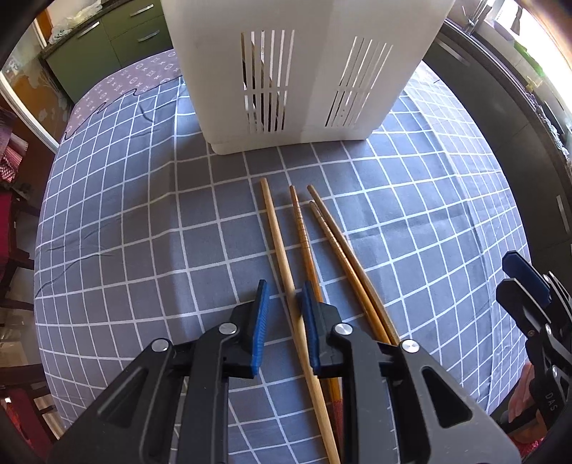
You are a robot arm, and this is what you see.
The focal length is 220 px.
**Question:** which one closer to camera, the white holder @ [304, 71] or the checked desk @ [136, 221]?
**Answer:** the white holder

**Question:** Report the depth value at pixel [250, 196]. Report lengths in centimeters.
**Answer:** 14.6 cm

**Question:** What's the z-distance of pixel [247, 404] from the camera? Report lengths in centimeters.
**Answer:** 10.8 cm

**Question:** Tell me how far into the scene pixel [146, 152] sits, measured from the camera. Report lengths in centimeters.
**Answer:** 15.2 cm

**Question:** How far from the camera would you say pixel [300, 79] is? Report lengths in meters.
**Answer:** 0.096 m

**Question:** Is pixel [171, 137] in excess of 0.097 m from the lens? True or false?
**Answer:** true

